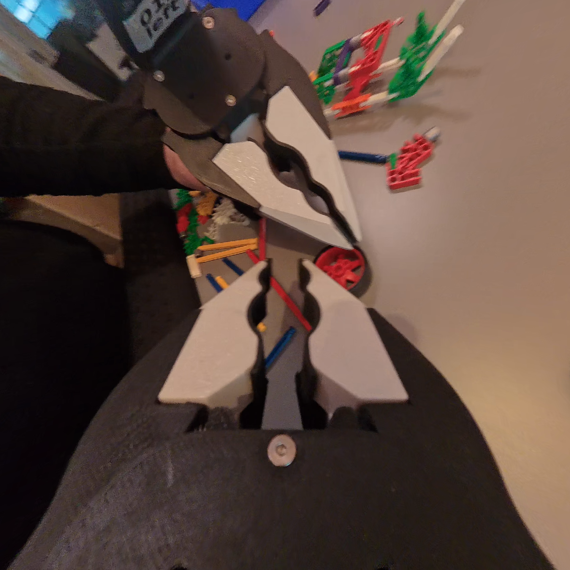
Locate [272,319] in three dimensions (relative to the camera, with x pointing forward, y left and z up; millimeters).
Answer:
(212, 11, -31)

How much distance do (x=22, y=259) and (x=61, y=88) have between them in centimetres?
535.7

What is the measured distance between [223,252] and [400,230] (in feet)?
0.570

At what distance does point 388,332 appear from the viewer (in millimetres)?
84

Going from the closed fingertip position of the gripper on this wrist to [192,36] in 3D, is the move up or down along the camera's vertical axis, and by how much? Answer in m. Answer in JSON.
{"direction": "up", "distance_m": 0.126}

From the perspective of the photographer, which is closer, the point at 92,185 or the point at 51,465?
the point at 51,465

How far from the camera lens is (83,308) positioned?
0.251 m

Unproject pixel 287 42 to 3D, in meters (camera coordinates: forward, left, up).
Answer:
(0.345, -0.003, 0.351)

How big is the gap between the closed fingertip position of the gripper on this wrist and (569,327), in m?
0.154

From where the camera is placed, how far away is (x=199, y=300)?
26.2 centimetres

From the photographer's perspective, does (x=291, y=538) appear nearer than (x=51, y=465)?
Yes

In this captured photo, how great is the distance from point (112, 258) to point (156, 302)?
298 millimetres

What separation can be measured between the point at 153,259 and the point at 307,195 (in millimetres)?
206

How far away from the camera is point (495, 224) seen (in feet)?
0.500

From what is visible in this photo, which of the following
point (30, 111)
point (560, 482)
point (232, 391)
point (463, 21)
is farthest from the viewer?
point (30, 111)

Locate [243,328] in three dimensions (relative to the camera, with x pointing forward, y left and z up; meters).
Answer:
(0.084, 0.015, -0.015)

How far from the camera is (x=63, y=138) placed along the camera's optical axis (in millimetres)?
241

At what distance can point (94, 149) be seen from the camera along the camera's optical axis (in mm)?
244

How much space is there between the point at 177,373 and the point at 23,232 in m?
0.324

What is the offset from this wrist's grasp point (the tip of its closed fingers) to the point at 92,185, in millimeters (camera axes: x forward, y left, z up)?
(121, 221, 99)

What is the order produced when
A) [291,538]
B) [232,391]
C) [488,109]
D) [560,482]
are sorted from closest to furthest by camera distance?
[291,538] < [232,391] < [560,482] < [488,109]

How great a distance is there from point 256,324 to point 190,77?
0.481 ft

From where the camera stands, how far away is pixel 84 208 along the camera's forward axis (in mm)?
683

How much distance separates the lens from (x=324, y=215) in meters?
0.148

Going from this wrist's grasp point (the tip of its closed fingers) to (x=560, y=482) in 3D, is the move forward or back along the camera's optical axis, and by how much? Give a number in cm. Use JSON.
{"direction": "back", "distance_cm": 4.3}

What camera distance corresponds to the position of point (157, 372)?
69 mm

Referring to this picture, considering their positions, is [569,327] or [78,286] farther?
[78,286]
